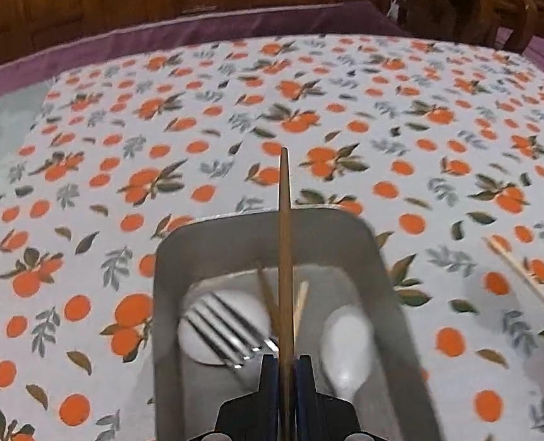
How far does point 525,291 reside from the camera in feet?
0.80

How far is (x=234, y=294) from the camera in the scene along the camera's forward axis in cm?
22.4

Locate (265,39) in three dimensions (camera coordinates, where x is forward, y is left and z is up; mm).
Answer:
(564, 13, 286)

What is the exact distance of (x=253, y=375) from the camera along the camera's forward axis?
0.19m

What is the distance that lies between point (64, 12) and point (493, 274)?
130.2 cm

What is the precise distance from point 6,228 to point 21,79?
0.79 meters

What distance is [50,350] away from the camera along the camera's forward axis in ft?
0.72

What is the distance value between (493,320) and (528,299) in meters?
0.04

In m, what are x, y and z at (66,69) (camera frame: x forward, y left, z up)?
(0.834, 0.517, 0.397)

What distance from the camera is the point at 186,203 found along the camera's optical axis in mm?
310

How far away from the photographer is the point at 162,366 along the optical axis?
173 mm

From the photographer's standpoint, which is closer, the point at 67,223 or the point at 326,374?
the point at 326,374

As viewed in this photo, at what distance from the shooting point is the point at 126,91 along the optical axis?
459 mm

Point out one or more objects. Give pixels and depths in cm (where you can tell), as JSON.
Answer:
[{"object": "metal tray", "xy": [225, 246], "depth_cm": 23.6}, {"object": "white spoon", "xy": [348, 341], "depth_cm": 20.5}, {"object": "dark brown chopstick", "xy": [285, 233]}, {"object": "orange-patterned cloth", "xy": [414, 145], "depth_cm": 36.5}, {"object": "metal fork", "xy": [225, 334], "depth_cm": 20.2}]

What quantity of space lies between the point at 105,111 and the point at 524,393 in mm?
496

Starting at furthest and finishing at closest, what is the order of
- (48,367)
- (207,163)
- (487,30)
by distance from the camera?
(487,30) → (207,163) → (48,367)

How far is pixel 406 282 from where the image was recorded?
0.25 m
